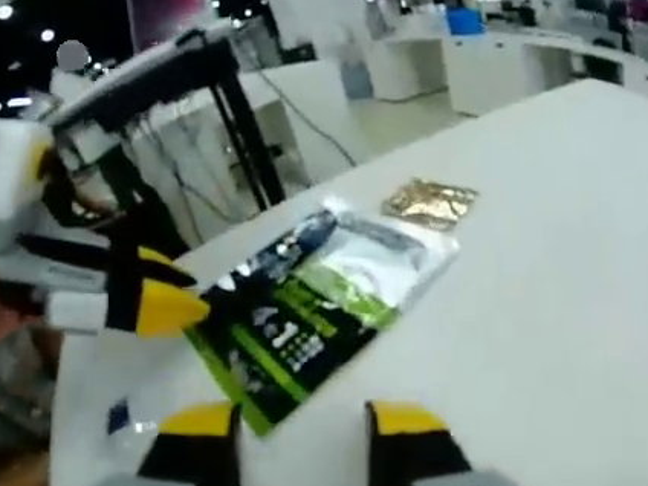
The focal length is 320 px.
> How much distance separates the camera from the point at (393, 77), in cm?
289.8 cm
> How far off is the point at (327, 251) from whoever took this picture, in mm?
223 mm
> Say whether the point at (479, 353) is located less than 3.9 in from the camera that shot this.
no
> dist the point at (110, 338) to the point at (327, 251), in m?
0.184 m
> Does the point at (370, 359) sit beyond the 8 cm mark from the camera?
yes
